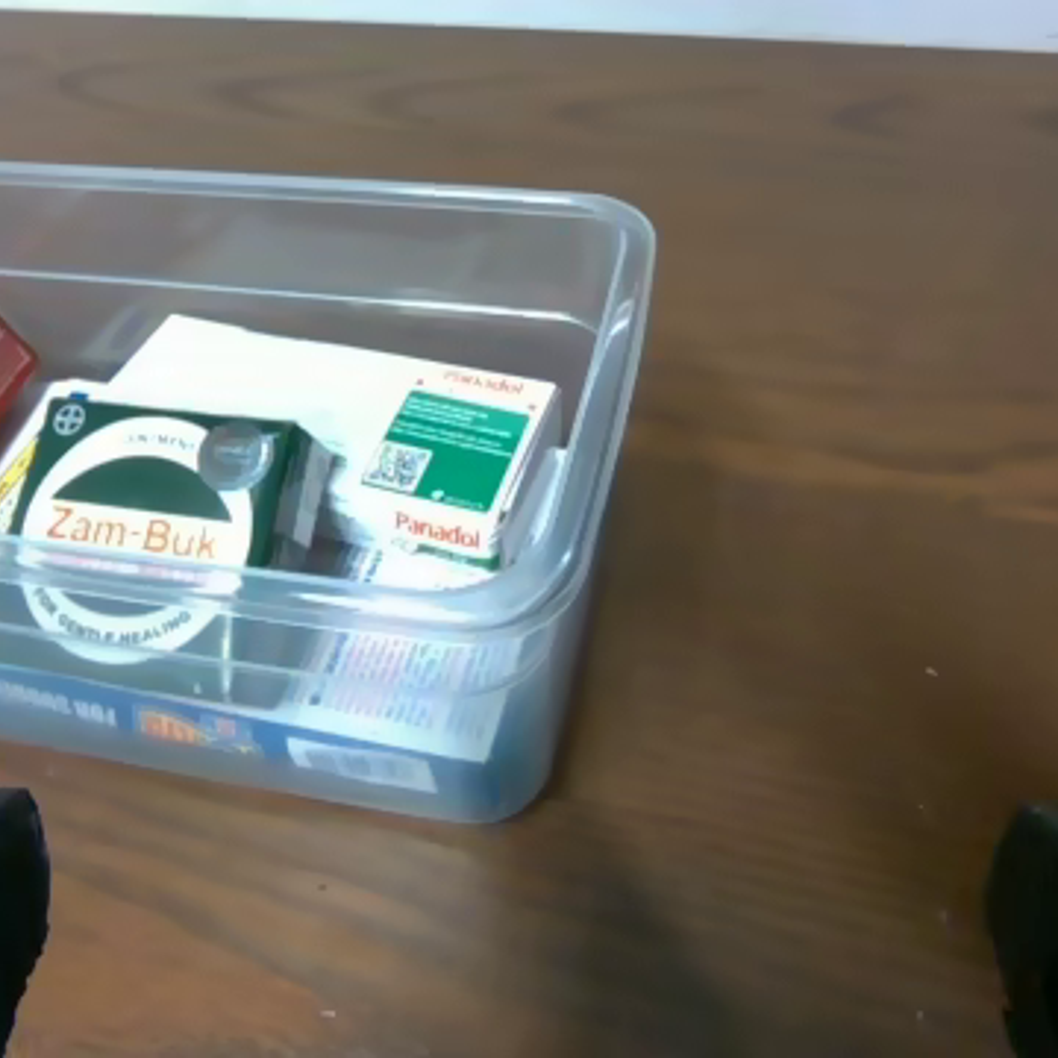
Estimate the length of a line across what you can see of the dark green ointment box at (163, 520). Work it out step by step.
Real size: about 6.2 cm
Edge pixels: (136, 685), (181, 413)
Size in the image = sqrt((181 - 136)^2 + (685 - 413)^2) = 276 px
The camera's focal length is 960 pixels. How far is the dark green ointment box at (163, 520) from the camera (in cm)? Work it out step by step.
Distance = focal length * real size / size in the image = 960 * 6.2 / 276 = 21.6 cm
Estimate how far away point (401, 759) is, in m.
0.211
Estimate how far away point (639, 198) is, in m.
0.418
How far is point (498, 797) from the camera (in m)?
0.218
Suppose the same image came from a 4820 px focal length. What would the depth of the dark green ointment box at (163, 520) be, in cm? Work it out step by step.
Distance = focal length * real size / size in the image = 4820 * 6.2 / 276 = 108.3 cm
